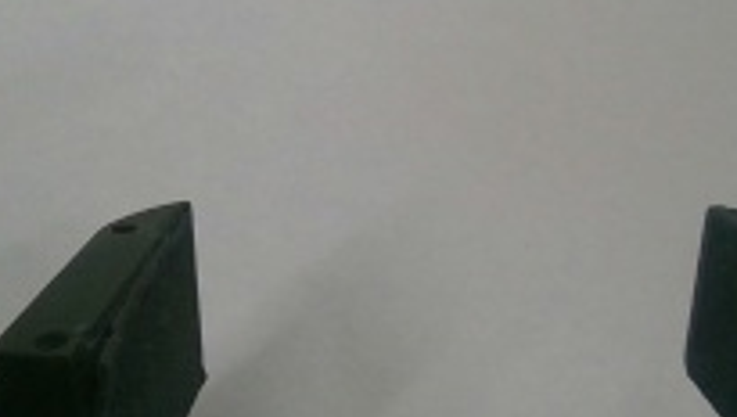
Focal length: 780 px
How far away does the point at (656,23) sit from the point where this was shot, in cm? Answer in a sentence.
The distance from the camera to the point at (656,23) is 25.6 cm.
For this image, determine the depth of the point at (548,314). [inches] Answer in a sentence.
In this image, the depth of the point at (548,314) is roughly 6.7 in.
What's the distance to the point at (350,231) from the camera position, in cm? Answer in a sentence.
The point at (350,231) lies at roughly 16.3 cm from the camera.
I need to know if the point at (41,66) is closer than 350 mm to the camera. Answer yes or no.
yes
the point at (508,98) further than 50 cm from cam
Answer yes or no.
no
